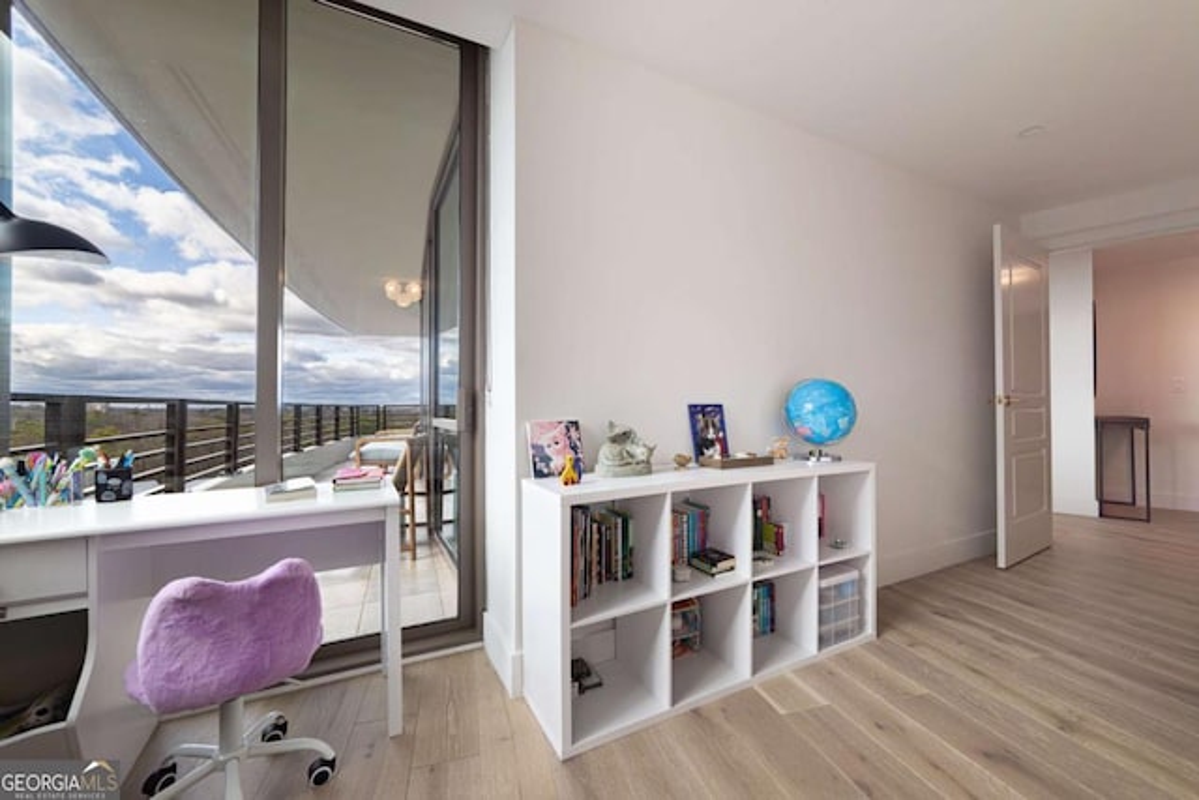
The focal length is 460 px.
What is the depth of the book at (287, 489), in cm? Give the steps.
Opposite edges: (264, 492), (316, 486)
Actual span ≈ 16.7 cm
Apparent span = √((316 - 264)² + (492 - 486)²) = 52 px
Depth = focal length × actual span / apparent span = 460 × 16.7 / 52 = 147.7 cm
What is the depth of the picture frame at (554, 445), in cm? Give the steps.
Opposite edges: (552, 420), (552, 477)
Actual span ≈ 21.3 cm
Apparent span = 477 - 420 = 57 px
Depth = focal length × actual span / apparent span = 460 × 21.3 / 57 = 171.9 cm
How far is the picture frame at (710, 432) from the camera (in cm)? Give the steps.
Opposite edges: (692, 403), (700, 462)
Actual span ≈ 26.3 cm
Apparent span = √((700 - 692)² + (462 - 403)²) = 60 px
Depth = focal length × actual span / apparent span = 460 × 26.3 / 60 = 201.6 cm
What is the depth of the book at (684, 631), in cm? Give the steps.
Opposite edges: (686, 599), (687, 654)
Actual span ≈ 23.0 cm
Apparent span = √((687 - 686)² + (654 - 599)²) = 55 px
Depth = focal length × actual span / apparent span = 460 × 23.0 / 55 = 192.4 cm
